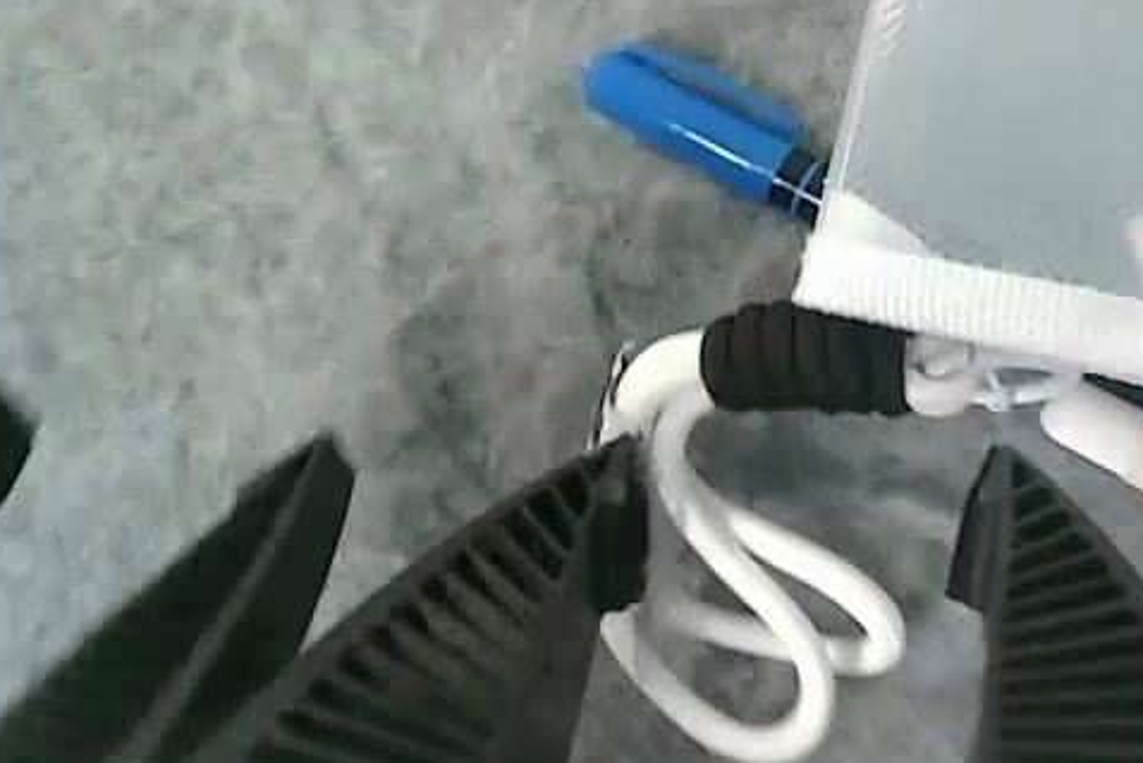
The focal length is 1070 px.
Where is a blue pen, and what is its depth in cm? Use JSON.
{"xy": [677, 104], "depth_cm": 18.9}
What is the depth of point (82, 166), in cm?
24.3
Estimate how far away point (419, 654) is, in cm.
9.4
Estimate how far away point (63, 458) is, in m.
0.24
